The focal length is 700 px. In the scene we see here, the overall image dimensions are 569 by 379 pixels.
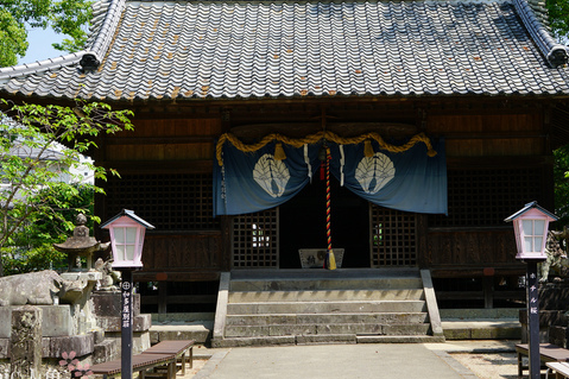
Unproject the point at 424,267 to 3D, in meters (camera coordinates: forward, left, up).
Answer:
(14.73, -2.99, -1.67)

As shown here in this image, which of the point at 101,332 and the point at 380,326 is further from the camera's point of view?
the point at 380,326

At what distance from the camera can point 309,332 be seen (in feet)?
42.8

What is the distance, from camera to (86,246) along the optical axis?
1073 cm

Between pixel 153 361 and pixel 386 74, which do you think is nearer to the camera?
pixel 153 361

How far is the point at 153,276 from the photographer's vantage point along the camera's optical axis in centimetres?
1475

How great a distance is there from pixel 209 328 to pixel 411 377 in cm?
515

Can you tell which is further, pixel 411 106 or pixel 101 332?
pixel 411 106

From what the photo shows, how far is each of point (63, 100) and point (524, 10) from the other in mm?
11274

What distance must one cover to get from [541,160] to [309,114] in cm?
512

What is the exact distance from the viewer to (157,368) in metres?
10.1

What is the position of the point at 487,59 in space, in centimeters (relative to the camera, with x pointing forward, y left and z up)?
(1540, -455, 290)

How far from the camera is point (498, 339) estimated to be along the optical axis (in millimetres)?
13210

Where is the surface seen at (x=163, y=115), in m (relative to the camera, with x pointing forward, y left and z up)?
(15.17, 2.62, 1.60)

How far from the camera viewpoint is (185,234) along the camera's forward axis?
589 inches

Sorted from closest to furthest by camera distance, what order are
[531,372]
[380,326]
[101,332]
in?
[531,372] → [101,332] → [380,326]

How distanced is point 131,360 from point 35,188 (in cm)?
477

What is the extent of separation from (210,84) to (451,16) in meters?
7.41

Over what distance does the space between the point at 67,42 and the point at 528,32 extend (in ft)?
49.3

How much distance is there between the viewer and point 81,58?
15084 mm

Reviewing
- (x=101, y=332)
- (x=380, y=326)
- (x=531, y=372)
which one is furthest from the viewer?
(x=380, y=326)

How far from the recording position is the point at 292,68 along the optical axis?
15.3m

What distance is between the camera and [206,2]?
19.1 metres
